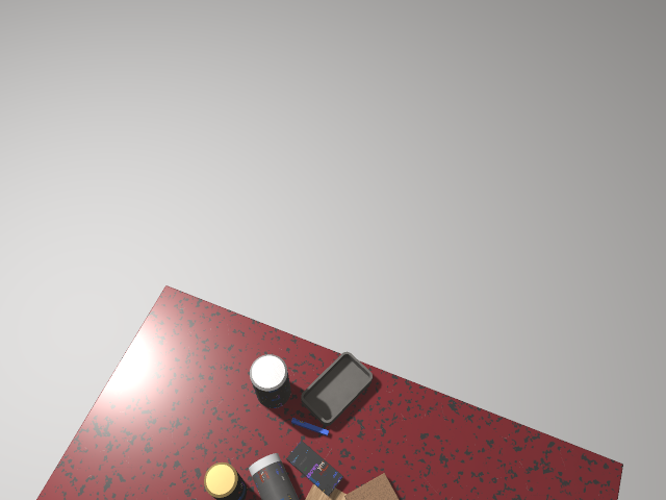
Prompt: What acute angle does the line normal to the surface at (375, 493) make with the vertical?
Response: About 0°.

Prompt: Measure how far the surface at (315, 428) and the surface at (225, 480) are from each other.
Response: About 215 mm.

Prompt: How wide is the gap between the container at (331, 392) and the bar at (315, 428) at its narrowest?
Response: About 9 mm.

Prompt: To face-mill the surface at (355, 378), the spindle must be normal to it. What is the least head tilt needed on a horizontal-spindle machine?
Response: About 90°.

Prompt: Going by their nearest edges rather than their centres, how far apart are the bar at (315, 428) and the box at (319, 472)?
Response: About 25 mm.

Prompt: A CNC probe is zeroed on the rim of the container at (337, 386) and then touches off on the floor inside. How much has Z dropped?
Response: About 21 mm.

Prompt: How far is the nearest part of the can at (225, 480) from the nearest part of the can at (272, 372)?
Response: About 130 mm.

